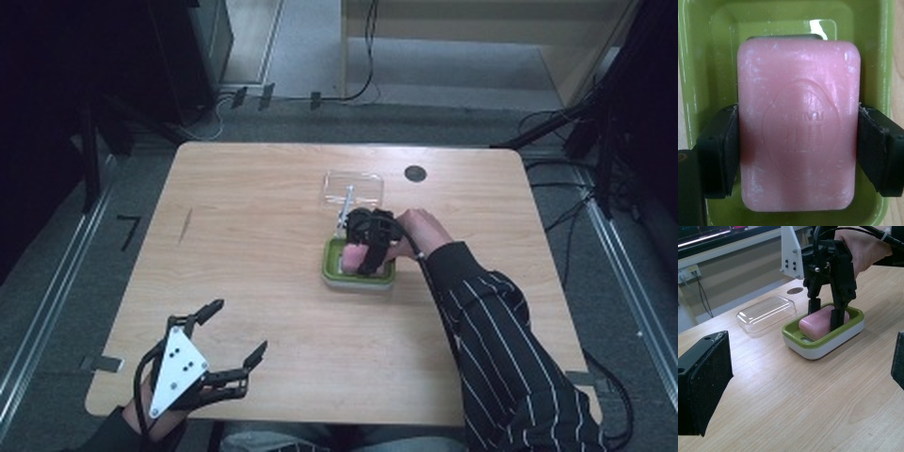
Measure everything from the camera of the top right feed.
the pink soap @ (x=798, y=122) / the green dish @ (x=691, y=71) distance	0.050 m.
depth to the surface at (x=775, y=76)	0.068 m.
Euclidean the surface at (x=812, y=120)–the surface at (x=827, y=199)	0.029 m.
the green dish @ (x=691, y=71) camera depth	0.083 m.
